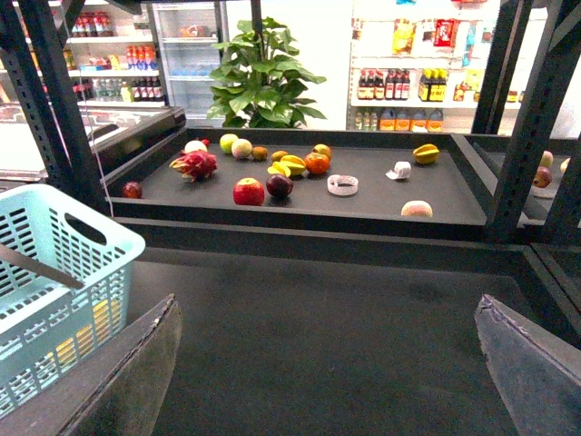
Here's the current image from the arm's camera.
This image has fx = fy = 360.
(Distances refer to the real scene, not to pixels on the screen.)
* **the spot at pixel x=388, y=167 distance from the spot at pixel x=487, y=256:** 619mm
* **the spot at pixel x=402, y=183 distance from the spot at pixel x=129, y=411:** 1205mm
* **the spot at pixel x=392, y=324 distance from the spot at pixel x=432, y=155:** 856mm
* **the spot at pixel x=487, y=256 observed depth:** 770mm
